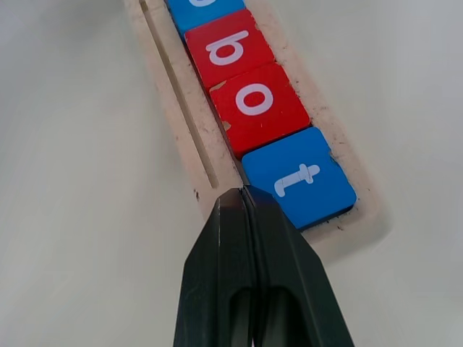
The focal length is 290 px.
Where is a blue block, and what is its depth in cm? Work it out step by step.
Position in the image: (294, 169)
Opposite edges: (280, 140), (318, 222)
Apparent span = sqrt((318 - 280)^2 + (222 - 140)^2) = 90 px
True span: about 3.2 cm
Depth = focal length * true span / apparent span = 290 * 3.2 / 90 = 10.3 cm
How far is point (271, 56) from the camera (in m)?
0.097
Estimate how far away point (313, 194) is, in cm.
9.7
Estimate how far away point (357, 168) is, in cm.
9.5
